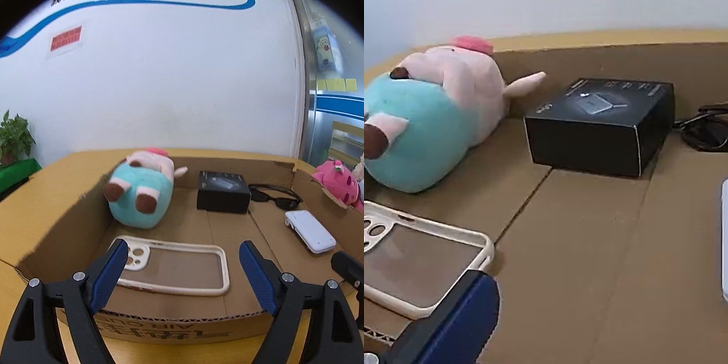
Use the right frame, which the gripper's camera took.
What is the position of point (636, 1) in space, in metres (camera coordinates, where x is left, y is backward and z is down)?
(-0.178, -0.828, -0.382)

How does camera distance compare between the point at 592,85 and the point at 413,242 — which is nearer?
the point at 413,242

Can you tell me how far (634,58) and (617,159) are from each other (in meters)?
0.127

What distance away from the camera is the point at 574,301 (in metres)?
0.226

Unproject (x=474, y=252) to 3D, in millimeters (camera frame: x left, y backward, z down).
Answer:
(49, -279, 46)

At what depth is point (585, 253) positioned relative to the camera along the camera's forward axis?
10.18 inches

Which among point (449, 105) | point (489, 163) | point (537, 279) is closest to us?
point (537, 279)

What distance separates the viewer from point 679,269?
0.229 m

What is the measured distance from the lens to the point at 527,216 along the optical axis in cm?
30.4

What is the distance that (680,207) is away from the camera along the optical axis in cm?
27.7

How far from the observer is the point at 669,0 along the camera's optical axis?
799mm

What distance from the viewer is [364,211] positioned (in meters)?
0.341

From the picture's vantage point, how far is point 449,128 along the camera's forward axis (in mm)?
335

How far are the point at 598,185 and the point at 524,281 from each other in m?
0.109

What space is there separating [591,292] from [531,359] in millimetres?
54

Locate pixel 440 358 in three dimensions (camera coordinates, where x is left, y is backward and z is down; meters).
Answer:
(0.025, -0.086, 0.038)

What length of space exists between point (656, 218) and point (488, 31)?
850 millimetres

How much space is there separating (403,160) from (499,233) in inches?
3.83

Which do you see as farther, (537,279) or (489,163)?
(489,163)

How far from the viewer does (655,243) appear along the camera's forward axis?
9.94 inches

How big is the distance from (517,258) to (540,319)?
56 millimetres

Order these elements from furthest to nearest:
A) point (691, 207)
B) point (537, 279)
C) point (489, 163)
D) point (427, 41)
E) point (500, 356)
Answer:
1. point (427, 41)
2. point (489, 163)
3. point (691, 207)
4. point (537, 279)
5. point (500, 356)

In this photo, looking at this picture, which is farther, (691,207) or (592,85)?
(592,85)
